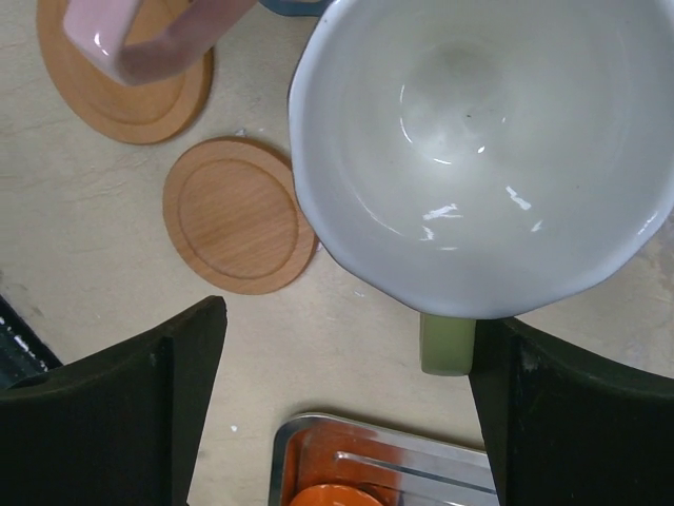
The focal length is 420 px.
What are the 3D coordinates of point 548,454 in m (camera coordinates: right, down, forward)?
(0.042, 0.040, 0.084)

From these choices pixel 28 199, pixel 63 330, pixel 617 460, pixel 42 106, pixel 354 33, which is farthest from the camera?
pixel 63 330

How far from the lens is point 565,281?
9.6 centimetres

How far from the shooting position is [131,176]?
0.234m

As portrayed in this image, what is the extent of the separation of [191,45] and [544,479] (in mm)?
160

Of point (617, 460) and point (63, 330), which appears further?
point (63, 330)

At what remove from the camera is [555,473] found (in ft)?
0.266

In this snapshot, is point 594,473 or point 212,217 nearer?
point 594,473

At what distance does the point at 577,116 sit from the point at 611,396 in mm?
70

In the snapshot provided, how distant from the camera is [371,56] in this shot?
97mm

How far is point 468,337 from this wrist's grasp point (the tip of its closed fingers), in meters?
0.049

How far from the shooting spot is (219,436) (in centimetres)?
31.2

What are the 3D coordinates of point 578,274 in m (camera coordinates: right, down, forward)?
(0.054, 0.004, 0.094)

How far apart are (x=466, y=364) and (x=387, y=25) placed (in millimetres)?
92

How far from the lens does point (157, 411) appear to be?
9.5 cm

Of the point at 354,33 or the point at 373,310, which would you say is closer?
the point at 354,33

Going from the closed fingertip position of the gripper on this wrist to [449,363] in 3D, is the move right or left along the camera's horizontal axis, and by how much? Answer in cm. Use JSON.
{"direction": "right", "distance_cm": 3.2}

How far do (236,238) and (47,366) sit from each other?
0.207 meters

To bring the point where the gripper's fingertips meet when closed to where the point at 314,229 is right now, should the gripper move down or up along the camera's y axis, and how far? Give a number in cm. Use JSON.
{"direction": "up", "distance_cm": 2.3}

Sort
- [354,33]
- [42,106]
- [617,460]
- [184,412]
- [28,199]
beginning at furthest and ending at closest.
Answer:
[28,199] > [42,106] > [184,412] > [354,33] > [617,460]

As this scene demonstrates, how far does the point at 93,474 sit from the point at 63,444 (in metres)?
0.012

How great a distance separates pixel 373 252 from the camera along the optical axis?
0.106 metres

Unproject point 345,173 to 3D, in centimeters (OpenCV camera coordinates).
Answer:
(0.0, -2.2, 10.8)

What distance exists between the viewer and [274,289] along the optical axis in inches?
9.45

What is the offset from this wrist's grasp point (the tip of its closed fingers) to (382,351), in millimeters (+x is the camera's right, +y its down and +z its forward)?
(25, 41, 103)

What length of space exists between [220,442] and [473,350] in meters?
0.256

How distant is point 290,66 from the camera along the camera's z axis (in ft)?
0.641
